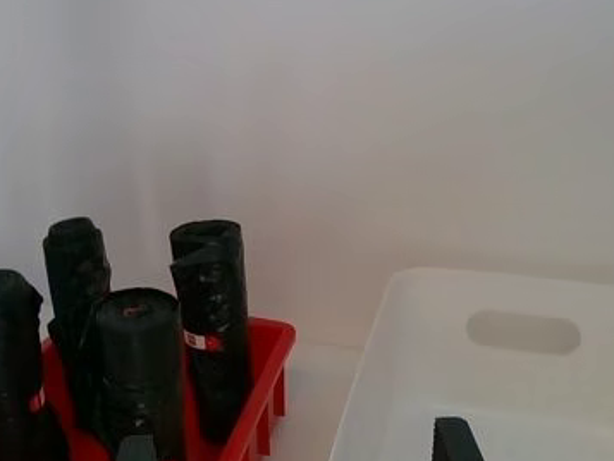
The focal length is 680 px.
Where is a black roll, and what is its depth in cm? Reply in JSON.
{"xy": [207, 248], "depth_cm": 42.5}
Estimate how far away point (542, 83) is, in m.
0.488
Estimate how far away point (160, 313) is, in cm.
34.1
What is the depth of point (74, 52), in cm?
58.4
